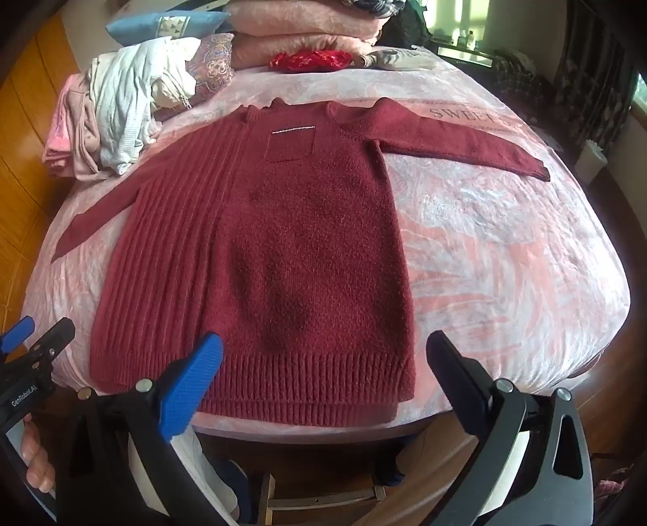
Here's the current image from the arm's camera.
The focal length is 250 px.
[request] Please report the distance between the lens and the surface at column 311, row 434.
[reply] around 20.7 centimetres
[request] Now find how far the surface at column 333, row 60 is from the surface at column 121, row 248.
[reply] around 79.4 centimetres
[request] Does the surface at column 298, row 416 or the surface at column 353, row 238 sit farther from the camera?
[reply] the surface at column 353, row 238
